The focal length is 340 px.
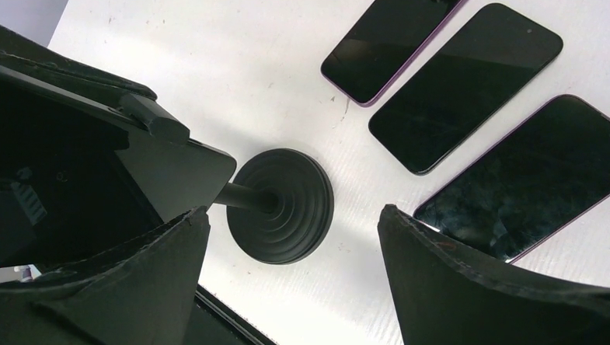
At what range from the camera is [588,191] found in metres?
0.23

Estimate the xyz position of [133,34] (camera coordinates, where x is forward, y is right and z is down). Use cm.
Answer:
(50.5, -26.4, -21.2)

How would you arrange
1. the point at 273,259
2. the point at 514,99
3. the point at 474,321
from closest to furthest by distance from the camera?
1. the point at 474,321
2. the point at 514,99
3. the point at 273,259

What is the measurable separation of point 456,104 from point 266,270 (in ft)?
0.74

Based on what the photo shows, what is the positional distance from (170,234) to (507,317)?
9.1cm

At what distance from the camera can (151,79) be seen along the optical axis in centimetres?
46.2

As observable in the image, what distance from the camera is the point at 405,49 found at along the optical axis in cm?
30.4

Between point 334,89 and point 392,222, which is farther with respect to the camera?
point 334,89

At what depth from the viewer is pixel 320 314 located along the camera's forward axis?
29.5cm

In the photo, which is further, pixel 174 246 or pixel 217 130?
pixel 217 130

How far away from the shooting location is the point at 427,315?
0.321 ft

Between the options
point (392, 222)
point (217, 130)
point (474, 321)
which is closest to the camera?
point (474, 321)

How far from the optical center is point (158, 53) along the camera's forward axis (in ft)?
1.53

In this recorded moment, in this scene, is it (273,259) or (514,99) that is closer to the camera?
(514,99)

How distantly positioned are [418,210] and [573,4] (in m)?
0.20

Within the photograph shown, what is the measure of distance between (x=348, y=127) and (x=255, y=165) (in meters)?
0.10

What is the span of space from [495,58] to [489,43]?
0.01 metres

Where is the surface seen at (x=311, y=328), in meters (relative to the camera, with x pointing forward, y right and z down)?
(0.296, 0.006, 0.138)

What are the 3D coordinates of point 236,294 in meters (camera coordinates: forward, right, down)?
(0.335, -0.069, 0.122)

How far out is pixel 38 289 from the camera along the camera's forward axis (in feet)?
0.18

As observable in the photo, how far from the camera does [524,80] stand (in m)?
0.26

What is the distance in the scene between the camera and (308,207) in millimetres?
308

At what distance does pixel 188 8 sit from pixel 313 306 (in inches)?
16.51
